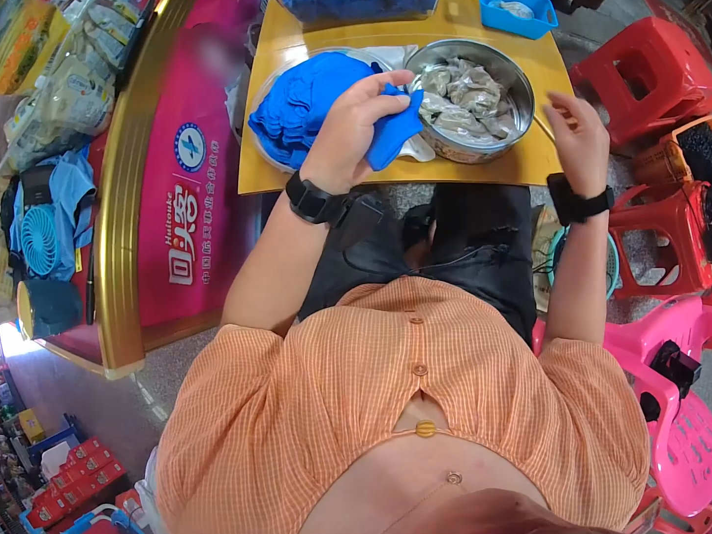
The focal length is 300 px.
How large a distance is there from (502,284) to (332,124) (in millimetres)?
336

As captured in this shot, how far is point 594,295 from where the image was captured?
11.54 inches

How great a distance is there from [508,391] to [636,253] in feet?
3.503

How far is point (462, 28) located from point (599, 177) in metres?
0.378

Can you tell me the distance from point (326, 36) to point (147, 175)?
1.269ft

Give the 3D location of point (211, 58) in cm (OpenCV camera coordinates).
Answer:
(-28.4, -41.4, 43.8)

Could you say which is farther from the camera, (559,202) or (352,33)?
(352,33)

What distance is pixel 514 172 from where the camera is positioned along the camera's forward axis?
407 mm

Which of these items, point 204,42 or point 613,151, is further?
point 613,151

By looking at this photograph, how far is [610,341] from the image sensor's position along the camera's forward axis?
58.8 centimetres

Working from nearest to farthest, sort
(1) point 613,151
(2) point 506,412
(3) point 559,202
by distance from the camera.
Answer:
(2) point 506,412
(3) point 559,202
(1) point 613,151

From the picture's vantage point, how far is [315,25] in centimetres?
42.6

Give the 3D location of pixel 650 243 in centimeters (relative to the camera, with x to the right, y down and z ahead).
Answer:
(110.1, -11.0, 72.1)

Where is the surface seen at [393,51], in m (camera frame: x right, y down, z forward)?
(0.060, -0.368, 0.417)

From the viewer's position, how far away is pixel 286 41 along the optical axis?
44.6 cm

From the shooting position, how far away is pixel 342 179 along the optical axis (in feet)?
0.906

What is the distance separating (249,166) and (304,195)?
252mm

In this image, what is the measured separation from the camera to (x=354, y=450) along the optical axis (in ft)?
0.580

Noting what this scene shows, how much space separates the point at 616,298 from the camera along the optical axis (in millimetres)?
766

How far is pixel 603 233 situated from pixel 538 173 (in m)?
0.159

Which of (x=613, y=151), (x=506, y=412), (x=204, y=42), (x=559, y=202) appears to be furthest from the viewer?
(x=613, y=151)

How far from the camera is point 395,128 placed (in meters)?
0.250
